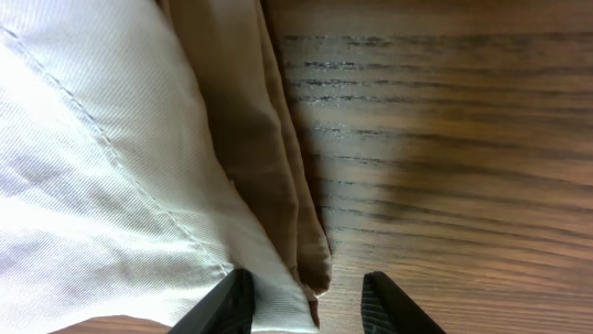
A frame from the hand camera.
depth order the point at (353, 106) vs the point at (170, 272) - farther: point at (170, 272)
the point at (433, 241) depth from viewpoint (millimetres): 104
camera distance difference the point at (284, 299) vs the point at (272, 153) (millimetres): 32
